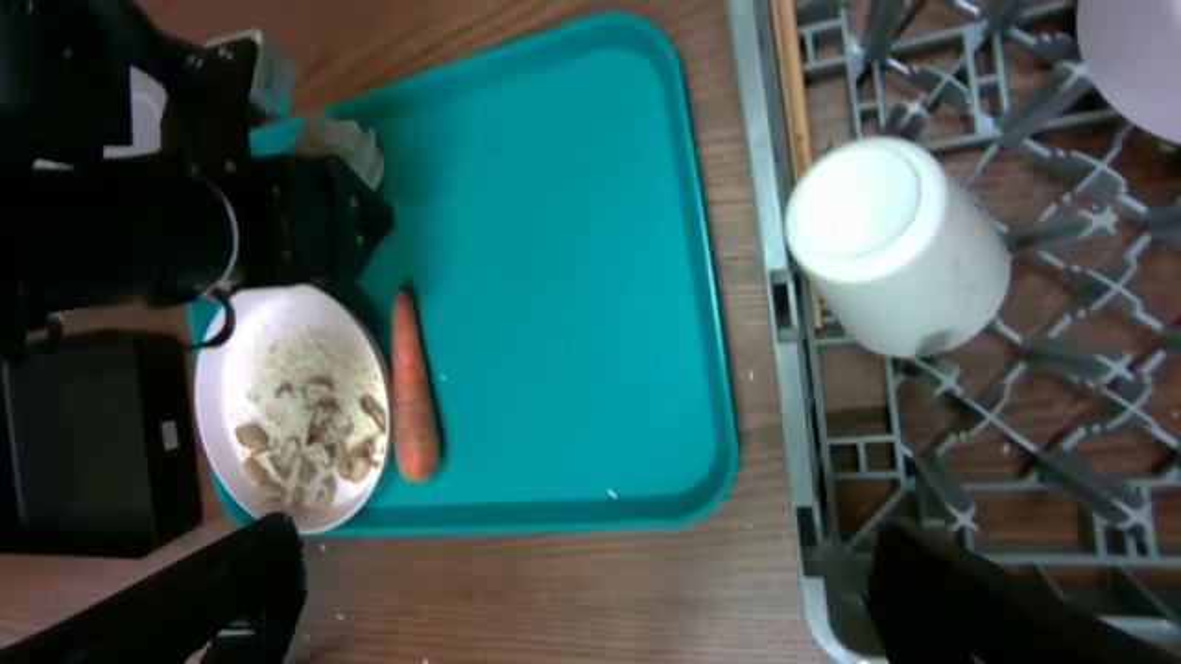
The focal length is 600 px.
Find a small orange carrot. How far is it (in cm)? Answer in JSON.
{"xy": [416, 436], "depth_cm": 39.1}
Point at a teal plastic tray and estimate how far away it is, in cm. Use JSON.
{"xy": [547, 242], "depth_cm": 37.9}
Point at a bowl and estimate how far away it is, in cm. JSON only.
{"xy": [298, 362], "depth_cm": 43.9}
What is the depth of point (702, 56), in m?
0.343
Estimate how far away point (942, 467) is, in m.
0.274
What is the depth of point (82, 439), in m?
0.548
